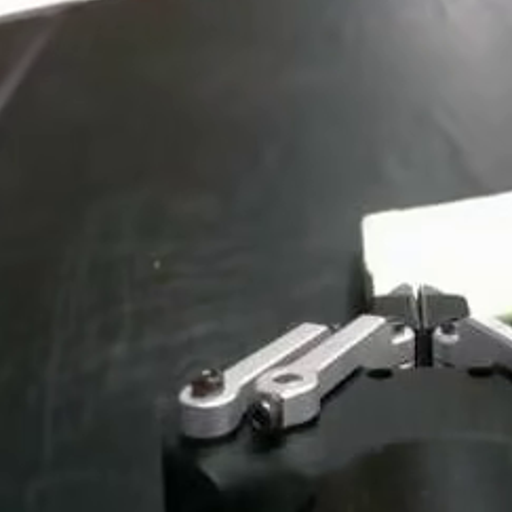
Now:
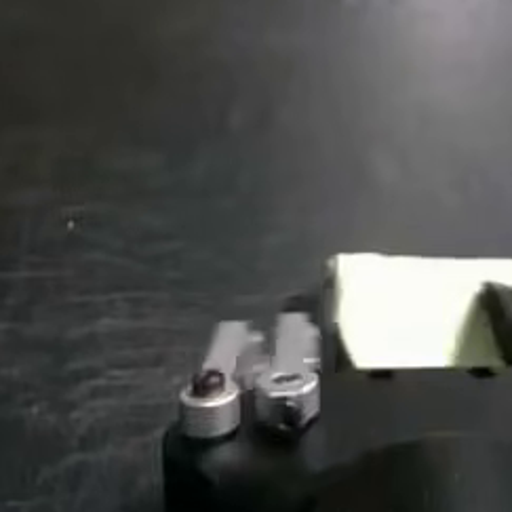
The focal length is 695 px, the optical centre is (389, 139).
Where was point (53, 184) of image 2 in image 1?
[138, 236]
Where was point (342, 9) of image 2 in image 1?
[341, 39]
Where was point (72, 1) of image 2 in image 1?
[119, 87]
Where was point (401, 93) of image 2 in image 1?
[401, 99]
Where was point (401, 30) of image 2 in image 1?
[394, 45]
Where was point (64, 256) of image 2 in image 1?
[158, 288]
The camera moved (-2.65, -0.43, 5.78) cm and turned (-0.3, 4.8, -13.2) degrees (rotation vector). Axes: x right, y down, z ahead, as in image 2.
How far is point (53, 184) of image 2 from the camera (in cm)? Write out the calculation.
Same point in image 1: (138, 236)
Lens distortion: small
With the camera's turn undone = (138, 236) rotated by (0.3, -4.8, 13.2) degrees = (55, 167)
Disparity in y = 167 - 184 = -17 px
Pixels from centre = 167 - 139 = 28 px
Depth = (focal length * move down - pixels from centre * move ahead) / disparity = (695 * (-0.43) - 28 * 5.78) / (-17) = (-298.85 - 161.84) / (-17) = -460.69 / (-17) = 27.1 cm
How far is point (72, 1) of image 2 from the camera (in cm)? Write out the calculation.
Same point in image 1: (119, 87)
Lens distortion: small
With the camera's turn undone = (119, 87) rotated by (0.3, -4.8, 13.2) degrees = (70, 12)
Disparity in y = 12 - 1 = 11 px
Pixels from centre = 12 - 139 = -127 px
Depth = (focal length * move down - pixels from centre * move ahead) / disparity = (695 * (-0.43) - (-127) * 5.78) / 11 = (-298.85 - (-734.06)) / 11 = 435.21 / 11 = 39.6 cm
